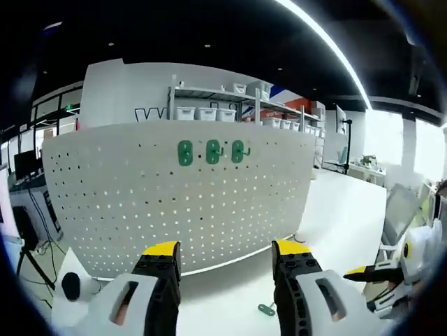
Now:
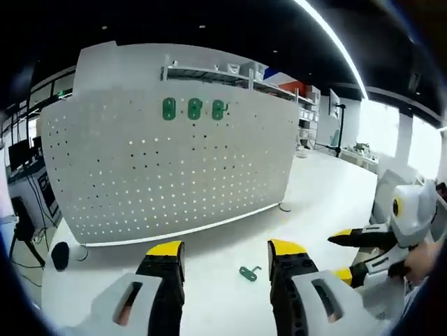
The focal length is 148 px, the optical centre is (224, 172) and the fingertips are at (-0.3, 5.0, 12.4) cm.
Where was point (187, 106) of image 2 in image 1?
[205, 150]
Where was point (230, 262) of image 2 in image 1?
[245, 301]
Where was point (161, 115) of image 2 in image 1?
[177, 160]
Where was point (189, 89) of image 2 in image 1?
[205, 130]
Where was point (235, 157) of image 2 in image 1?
[253, 198]
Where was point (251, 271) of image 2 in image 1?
[269, 307]
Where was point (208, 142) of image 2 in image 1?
[227, 185]
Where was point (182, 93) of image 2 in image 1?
[198, 134]
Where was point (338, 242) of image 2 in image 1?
[352, 278]
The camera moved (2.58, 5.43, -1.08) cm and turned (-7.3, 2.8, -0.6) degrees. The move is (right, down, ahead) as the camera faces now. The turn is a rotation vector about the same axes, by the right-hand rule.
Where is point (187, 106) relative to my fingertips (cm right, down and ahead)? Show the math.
Same point in image 1: (205, 150)
Lens distortion: too large to triangulate
Depth ~ 26.4 cm
Right of the camera ~ -7.3 cm
Down from the camera ~ -12.9 cm
Offset = (right, down, depth) - fingertips = (-7.3, -12.9, 26.4) - (-0.3, 5.0, 12.4) = (-7.0, -17.9, 14.0) cm
Would the fingertips close on that exact spot? no
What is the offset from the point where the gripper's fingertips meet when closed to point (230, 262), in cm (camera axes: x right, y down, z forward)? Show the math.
Same point in image 1: (245, 301)
Lens distortion: too large to triangulate
Depth ~ 29.6 cm
Right of the camera ~ 1.2 cm
Down from the camera ~ 20.7 cm
Offset = (right, down, depth) - fingertips = (1.2, 20.7, 29.6) - (-0.3, 5.0, 12.4) = (1.5, 15.7, 17.2) cm
Would the fingertips close on that exact spot? no
